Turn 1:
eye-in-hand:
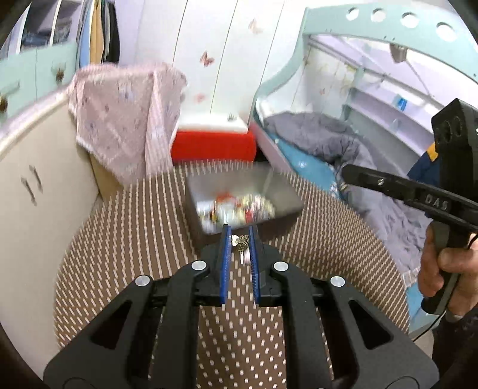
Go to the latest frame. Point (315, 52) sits 134 cm from the camera.
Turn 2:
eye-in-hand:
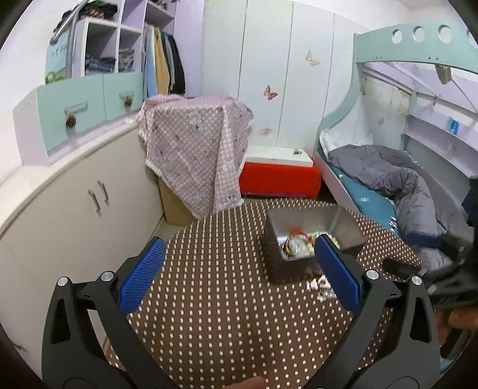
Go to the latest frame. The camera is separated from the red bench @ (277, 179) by 145 cm.
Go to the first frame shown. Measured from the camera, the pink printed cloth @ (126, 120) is 73 cm away.
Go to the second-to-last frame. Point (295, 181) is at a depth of 39 cm.
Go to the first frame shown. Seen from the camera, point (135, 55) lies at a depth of 102 cm.
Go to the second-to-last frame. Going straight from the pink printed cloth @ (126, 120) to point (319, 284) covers 95 cm.
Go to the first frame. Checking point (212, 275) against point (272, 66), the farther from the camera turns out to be point (272, 66).
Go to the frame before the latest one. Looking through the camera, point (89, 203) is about 85 cm away.
